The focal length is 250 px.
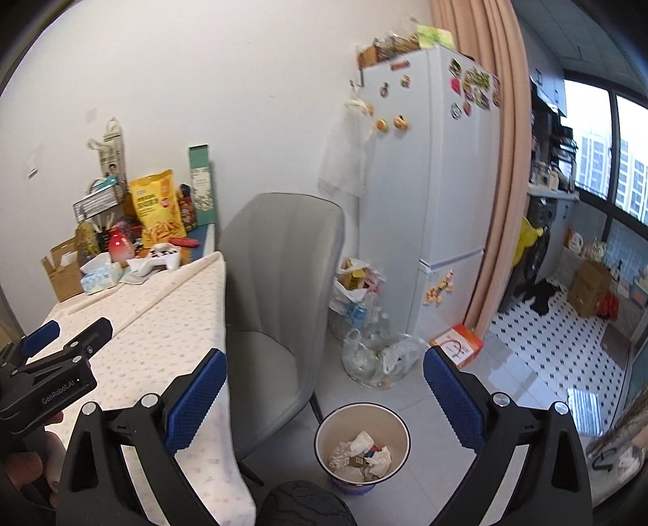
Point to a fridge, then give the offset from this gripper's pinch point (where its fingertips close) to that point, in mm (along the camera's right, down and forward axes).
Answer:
(433, 194), offset (397, -336, 675)

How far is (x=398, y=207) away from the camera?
1001mm

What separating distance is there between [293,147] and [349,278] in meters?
0.73

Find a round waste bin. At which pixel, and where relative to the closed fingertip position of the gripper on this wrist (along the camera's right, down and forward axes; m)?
(361, 445), offset (0.125, 0.523, 0.555)

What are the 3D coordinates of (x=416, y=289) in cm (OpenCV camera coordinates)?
(40.5, 5.2, 103.1)

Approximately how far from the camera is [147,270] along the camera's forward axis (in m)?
0.63

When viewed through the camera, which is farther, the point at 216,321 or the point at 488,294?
the point at 488,294

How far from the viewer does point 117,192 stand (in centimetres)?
73.7

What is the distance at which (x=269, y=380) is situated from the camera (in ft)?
2.23

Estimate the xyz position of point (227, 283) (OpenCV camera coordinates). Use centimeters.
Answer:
(-33.2, 2.1, 81.3)

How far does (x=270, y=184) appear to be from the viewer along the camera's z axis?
110.9 centimetres

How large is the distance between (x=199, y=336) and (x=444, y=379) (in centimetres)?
44.6

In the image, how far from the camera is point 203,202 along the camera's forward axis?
962 mm

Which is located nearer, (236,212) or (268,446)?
(268,446)

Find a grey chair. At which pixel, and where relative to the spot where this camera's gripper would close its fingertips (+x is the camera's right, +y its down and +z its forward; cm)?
(280,291), offset (-13.3, 0.7, 61.7)

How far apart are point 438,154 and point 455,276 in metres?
0.58

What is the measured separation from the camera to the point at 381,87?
0.82 metres

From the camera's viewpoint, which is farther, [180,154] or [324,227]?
[180,154]

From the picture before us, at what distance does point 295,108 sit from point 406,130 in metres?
0.53

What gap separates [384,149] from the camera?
962mm
